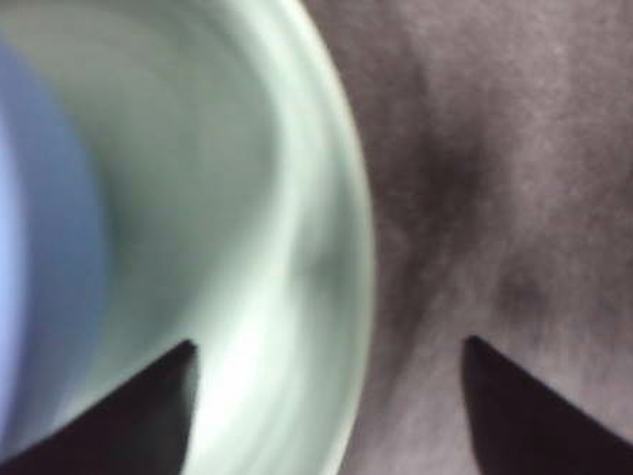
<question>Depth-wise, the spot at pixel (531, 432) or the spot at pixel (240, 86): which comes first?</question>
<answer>the spot at pixel (531, 432)</answer>
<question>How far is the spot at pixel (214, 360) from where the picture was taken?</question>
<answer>0.158 m</answer>
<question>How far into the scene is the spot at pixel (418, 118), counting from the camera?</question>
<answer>0.147 m</answer>
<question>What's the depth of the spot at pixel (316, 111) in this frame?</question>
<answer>0.136 m</answer>
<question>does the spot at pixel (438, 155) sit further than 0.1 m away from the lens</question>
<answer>yes</answer>
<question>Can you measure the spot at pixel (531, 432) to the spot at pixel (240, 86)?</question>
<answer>0.106 m</answer>
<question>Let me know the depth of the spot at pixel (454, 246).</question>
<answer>0.144 m</answer>
